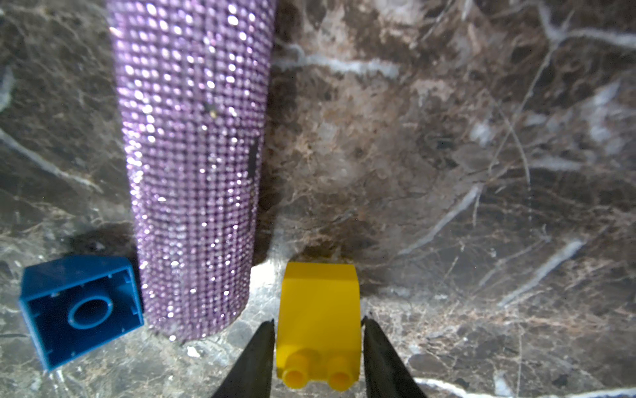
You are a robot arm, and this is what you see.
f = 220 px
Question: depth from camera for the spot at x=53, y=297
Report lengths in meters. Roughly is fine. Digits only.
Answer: 0.09

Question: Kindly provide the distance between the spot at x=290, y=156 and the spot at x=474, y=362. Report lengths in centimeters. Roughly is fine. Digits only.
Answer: 14

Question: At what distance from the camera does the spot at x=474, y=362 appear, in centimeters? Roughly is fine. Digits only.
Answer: 12

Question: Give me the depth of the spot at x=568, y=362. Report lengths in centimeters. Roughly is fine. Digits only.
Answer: 12

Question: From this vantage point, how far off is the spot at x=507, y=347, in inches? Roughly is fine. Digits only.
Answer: 5

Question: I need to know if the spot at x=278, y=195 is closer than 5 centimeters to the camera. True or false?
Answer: false

